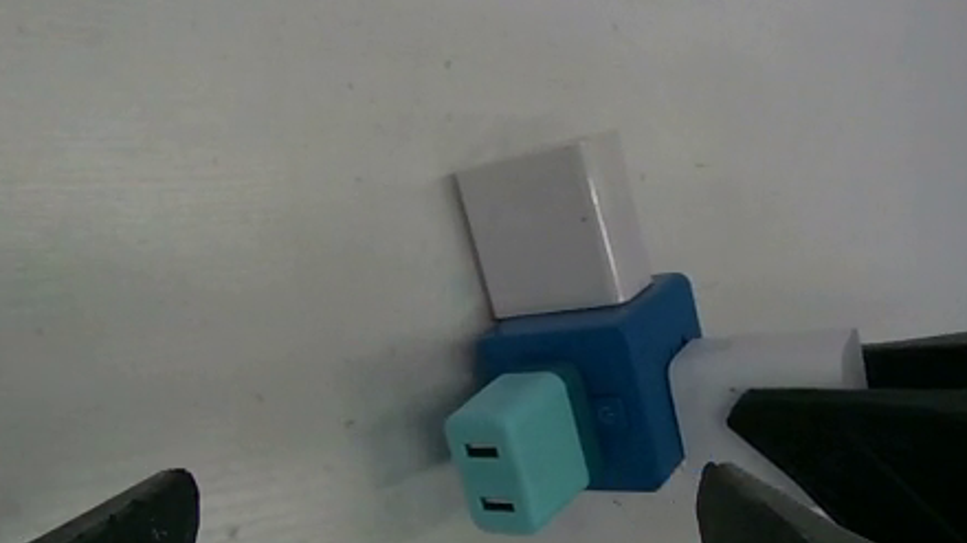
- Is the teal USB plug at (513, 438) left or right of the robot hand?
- right
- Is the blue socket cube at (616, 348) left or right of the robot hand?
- right
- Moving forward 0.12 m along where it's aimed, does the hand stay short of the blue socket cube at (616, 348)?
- no
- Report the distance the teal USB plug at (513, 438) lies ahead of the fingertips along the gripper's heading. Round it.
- around 6 cm
